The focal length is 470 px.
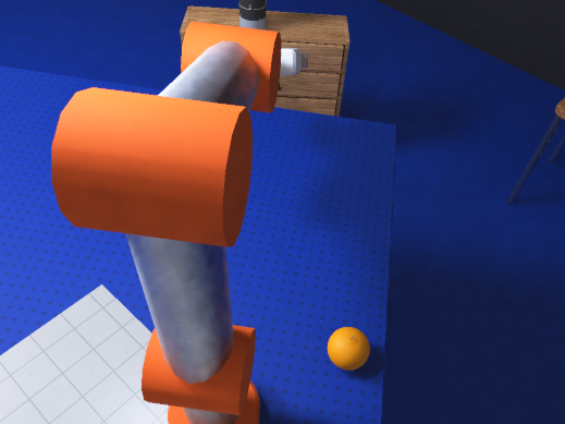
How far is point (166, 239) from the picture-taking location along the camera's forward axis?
30.3cm

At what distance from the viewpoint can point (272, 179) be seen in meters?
0.925

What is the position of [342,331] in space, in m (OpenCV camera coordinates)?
(0.085, 0.170, 0.648)

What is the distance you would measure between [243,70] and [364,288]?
437 mm

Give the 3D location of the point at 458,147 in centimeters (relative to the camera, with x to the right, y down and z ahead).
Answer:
(80.0, -28.9, 209.1)

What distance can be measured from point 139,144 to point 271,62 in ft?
0.928

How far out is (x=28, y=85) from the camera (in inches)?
43.50

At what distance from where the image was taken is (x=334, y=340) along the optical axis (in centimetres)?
64.3

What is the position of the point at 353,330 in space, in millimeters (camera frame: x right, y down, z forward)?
(100, 169, 649)

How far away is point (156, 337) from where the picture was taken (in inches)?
18.30

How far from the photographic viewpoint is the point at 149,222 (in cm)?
27.6

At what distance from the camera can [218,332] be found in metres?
0.404

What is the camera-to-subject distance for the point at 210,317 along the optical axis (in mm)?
380

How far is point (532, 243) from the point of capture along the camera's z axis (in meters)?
1.726
